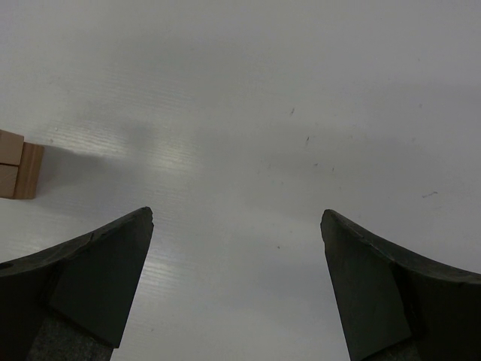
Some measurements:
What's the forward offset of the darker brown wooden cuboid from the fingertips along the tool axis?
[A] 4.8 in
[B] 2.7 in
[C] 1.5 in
[A] 4.8 in
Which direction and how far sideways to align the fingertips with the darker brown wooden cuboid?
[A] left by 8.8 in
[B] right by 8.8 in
[A] left by 8.8 in
